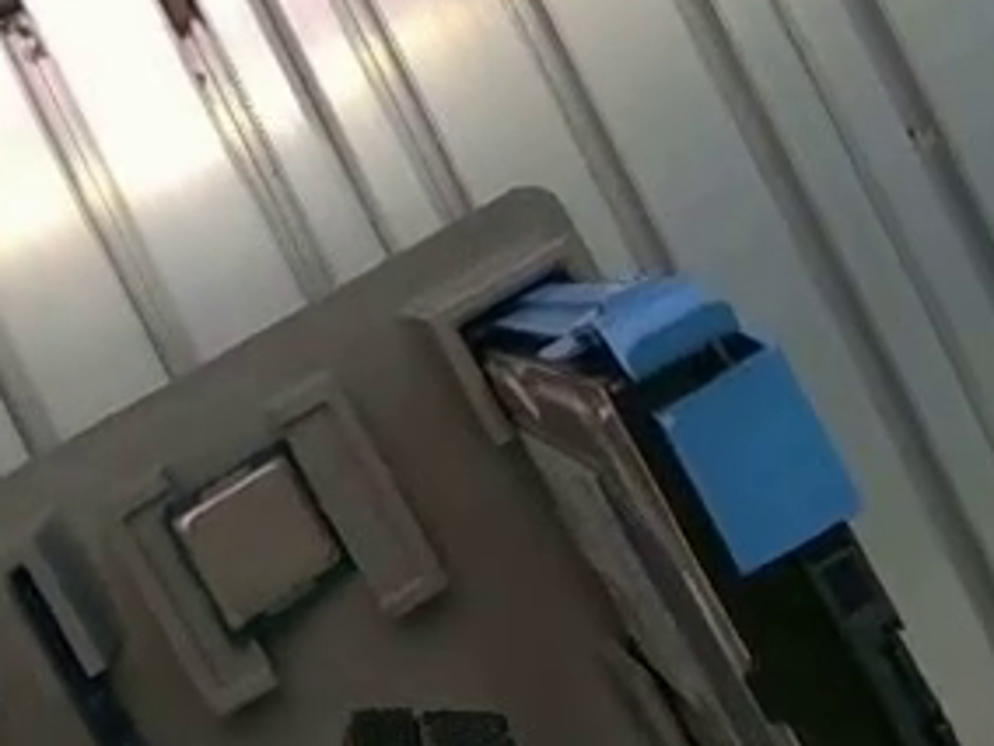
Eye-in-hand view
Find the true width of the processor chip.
0.032 meters
